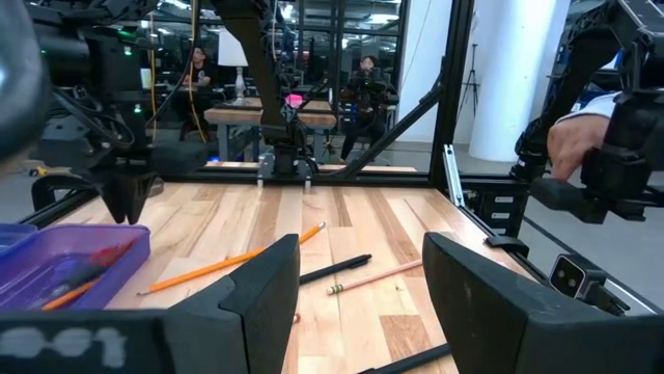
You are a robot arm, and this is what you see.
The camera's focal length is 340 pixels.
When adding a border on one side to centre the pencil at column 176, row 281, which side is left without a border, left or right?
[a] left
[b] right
b
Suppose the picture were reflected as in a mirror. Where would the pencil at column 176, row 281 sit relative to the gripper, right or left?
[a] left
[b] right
b
